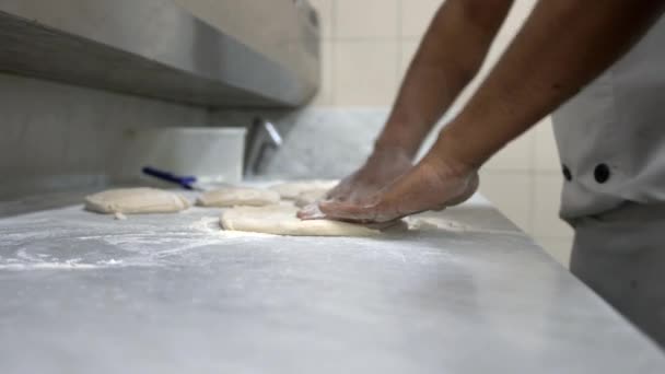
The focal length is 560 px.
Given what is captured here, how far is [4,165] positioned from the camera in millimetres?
1139

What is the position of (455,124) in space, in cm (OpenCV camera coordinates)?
(15, -8, 70)

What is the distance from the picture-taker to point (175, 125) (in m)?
1.95

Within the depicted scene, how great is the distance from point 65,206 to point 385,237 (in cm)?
65

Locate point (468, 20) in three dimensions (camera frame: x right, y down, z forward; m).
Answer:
(0.25, -0.31, 1.04)

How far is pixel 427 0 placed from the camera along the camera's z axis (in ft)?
6.48

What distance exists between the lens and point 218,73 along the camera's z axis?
1.10m

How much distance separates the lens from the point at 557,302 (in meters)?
0.45

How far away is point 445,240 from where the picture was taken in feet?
2.43

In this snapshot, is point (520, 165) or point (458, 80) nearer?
point (458, 80)

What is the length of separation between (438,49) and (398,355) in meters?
0.83

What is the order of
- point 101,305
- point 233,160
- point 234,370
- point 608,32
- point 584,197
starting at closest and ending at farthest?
point 234,370 < point 101,305 < point 608,32 < point 584,197 < point 233,160

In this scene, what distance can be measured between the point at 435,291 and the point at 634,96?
0.50 metres

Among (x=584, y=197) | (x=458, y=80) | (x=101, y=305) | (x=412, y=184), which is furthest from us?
(x=458, y=80)

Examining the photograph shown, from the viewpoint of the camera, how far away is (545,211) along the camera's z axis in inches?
77.7

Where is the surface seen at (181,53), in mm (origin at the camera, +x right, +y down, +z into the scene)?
(-243, -215, 904)

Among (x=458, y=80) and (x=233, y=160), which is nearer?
(x=458, y=80)

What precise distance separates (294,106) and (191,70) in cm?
104

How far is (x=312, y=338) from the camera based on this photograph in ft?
1.21

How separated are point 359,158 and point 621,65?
1.24m

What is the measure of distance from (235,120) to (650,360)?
1895mm

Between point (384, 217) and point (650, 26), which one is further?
point (384, 217)

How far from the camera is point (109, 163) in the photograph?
5.13 feet
